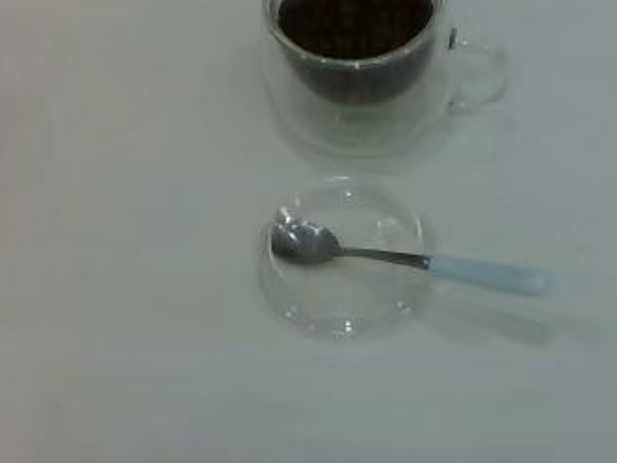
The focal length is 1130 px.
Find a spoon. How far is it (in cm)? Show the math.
Pixel: (307, 244)
Opposite edges: (272, 233), (537, 295)
Span in the image = √((537 − 272)² + (295 − 233)²) = 272 px
Real span ≈ 13.2 cm
Distance = focal length × real span ÷ span in the image = 1130 × 13.2 ÷ 272 = 54.8 cm
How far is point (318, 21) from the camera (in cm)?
54.2
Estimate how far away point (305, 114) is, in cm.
58.8
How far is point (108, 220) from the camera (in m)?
0.560
